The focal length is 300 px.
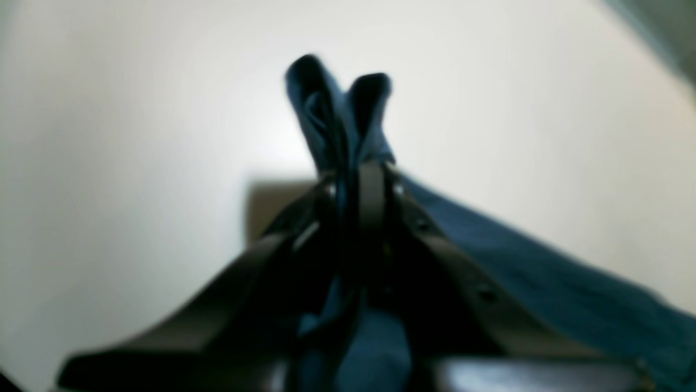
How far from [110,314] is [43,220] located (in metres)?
0.059

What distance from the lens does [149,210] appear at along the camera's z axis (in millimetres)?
161

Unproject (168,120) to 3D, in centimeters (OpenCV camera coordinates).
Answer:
(-11.6, -4.9, 18.3)

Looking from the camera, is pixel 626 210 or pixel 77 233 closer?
pixel 77 233

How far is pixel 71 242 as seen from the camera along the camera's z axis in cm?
14.4

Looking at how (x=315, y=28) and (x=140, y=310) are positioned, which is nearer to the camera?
(x=140, y=310)

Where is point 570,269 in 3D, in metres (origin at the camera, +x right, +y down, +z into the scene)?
(0.170, 0.055, 0.231)

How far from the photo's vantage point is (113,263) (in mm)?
147

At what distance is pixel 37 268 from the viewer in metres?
0.136

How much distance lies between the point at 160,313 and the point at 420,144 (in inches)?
8.12

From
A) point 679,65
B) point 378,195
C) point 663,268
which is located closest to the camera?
point 378,195

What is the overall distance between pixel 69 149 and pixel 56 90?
4.1 centimetres

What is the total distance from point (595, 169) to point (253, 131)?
0.340 metres

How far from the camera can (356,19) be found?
278 mm

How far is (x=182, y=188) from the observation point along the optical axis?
171mm

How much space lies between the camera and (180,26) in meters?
0.214

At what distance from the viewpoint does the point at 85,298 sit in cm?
13.8

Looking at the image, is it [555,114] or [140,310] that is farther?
[555,114]

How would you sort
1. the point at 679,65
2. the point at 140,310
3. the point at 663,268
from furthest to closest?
1. the point at 679,65
2. the point at 663,268
3. the point at 140,310

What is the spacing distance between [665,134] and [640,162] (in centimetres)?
11.3

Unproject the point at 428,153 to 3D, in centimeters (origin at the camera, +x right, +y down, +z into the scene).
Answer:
(6.1, -3.7, 24.2)

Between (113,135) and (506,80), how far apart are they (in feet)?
1.147

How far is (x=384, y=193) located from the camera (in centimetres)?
10.6
